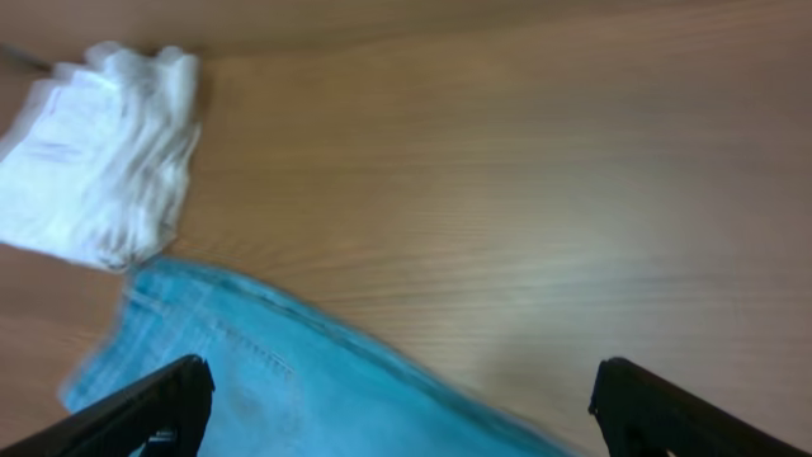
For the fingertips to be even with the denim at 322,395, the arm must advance 20.7 centimeters.
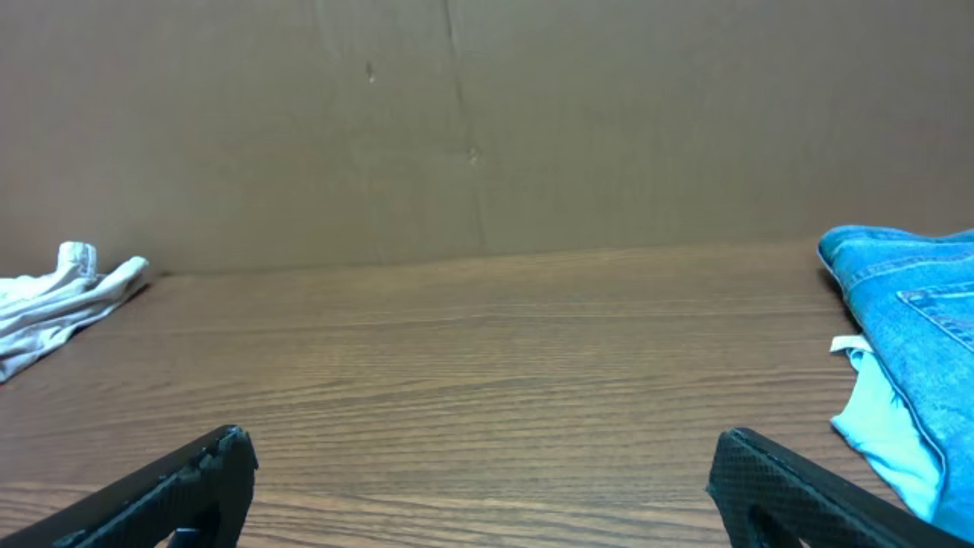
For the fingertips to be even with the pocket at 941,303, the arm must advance 25.2 centimeters.
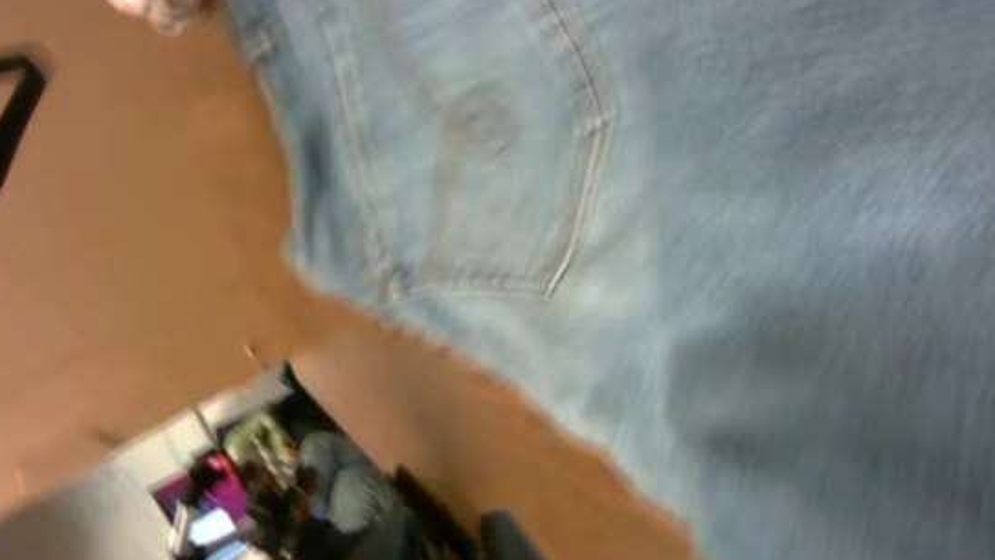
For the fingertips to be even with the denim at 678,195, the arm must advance 8.3 centimeters.
